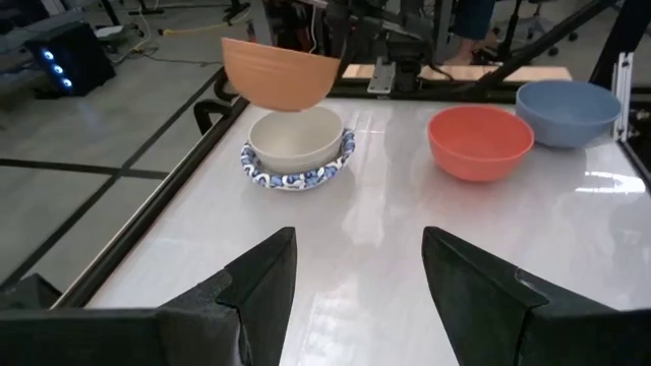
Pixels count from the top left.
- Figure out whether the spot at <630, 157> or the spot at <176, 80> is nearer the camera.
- The nearer one is the spot at <630, 157>.
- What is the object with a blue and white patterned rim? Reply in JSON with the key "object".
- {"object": "plate"}
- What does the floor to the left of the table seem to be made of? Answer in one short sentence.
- It seems to be made of smooth grey concrete or a similar hard material.
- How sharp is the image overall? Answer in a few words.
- Slightly soft and a bit grainy
